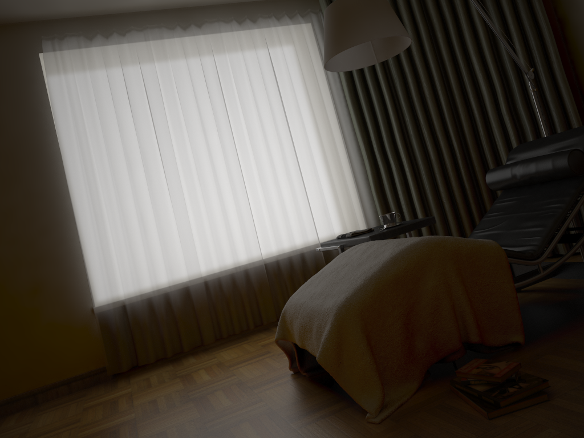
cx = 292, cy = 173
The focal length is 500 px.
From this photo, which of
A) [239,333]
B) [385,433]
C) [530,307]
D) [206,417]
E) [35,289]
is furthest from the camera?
[239,333]

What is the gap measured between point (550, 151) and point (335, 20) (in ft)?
4.26

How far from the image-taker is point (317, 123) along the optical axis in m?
3.94

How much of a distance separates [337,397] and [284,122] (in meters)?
2.29

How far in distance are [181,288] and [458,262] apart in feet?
6.74

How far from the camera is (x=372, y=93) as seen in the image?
12.8 feet

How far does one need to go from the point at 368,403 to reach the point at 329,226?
2.14 metres

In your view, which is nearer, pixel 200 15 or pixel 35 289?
pixel 35 289

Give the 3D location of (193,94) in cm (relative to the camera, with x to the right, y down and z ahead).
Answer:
(-72, -57, 368)

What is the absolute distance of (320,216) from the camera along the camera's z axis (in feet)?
12.7

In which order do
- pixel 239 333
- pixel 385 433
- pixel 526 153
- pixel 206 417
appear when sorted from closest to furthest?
pixel 385 433
pixel 206 417
pixel 526 153
pixel 239 333

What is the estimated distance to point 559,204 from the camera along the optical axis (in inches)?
91.4

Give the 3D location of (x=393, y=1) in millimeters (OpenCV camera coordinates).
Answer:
(778, -1316, 3849)

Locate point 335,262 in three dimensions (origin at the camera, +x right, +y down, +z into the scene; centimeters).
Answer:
(20, 42, 237)

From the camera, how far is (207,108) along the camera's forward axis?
3704 millimetres

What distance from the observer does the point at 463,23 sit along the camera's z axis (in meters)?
3.63

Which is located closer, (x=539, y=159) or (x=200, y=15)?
(x=539, y=159)

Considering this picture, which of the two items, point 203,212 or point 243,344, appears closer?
point 243,344

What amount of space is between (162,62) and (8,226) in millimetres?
1487

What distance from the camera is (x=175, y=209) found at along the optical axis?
3.47 m

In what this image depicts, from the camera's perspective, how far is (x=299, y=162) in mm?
3884

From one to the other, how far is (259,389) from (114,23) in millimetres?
2723

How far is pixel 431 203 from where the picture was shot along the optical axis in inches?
146
